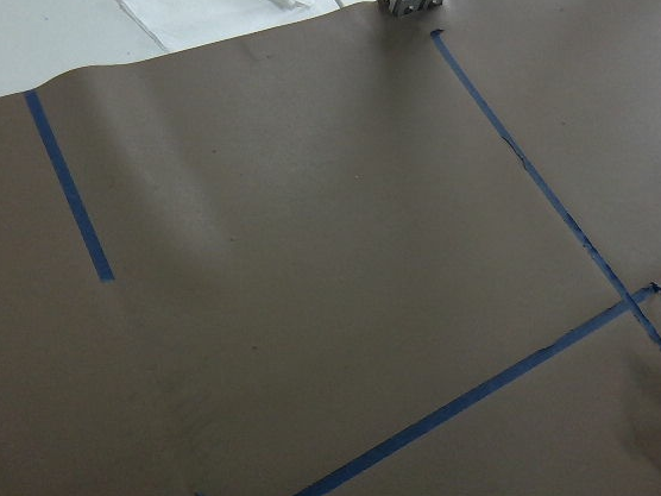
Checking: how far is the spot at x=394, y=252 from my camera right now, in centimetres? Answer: 48.1 cm
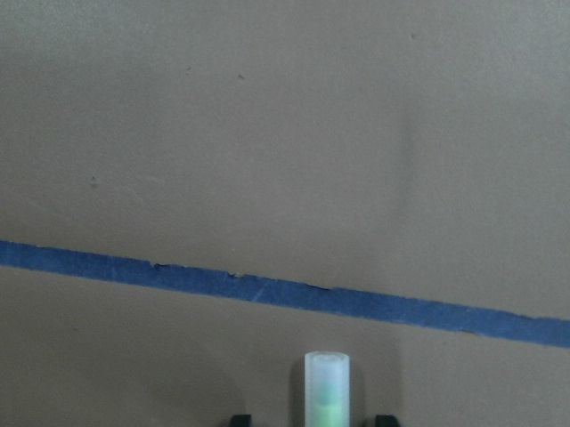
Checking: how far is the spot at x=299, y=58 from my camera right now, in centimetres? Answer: 16.6 cm
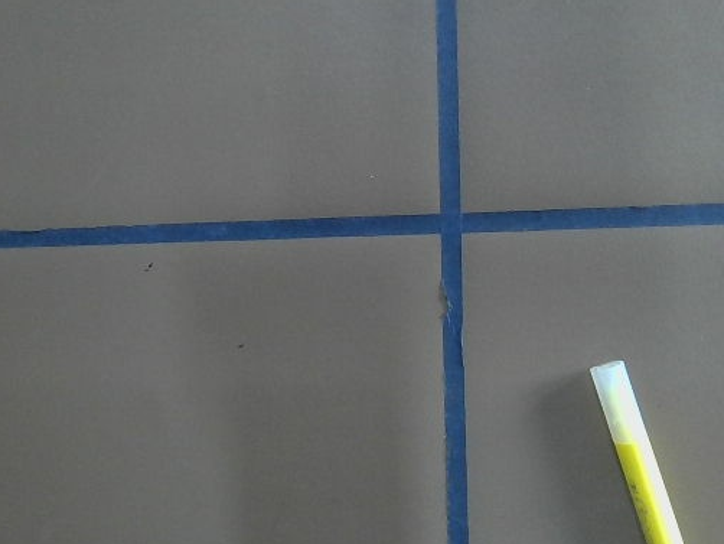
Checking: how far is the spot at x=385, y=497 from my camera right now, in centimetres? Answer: 33.8 cm
